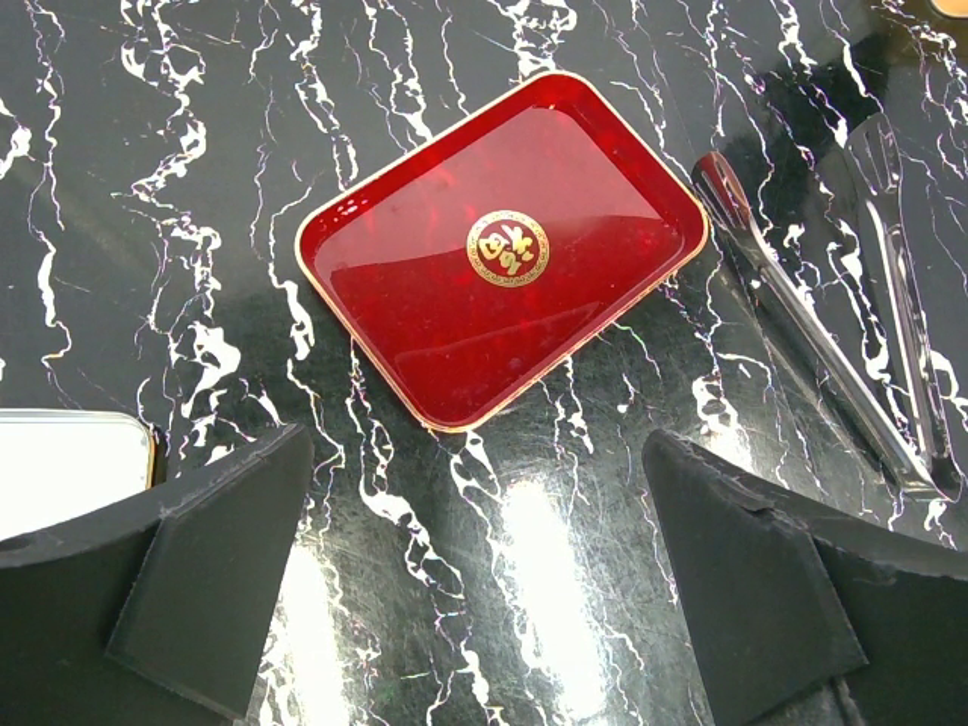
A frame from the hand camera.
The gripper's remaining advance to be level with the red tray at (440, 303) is 19.5 centimeters.
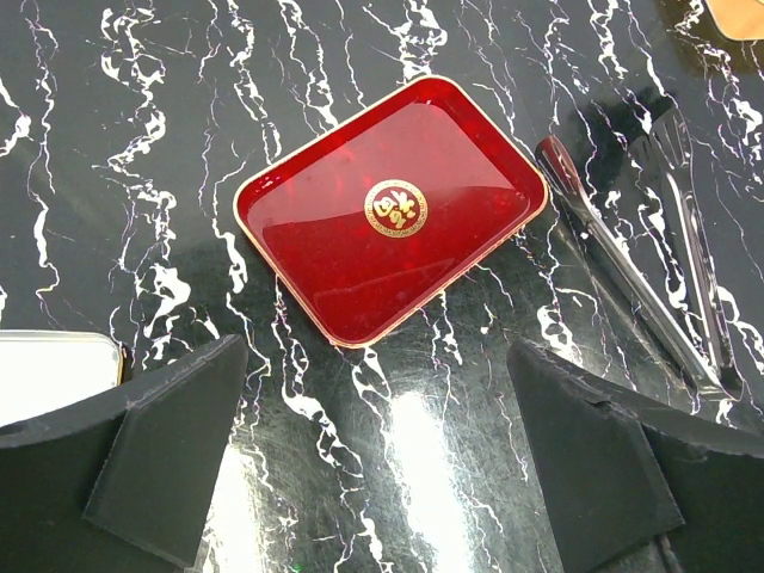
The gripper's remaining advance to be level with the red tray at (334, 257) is 19.0 centimeters.
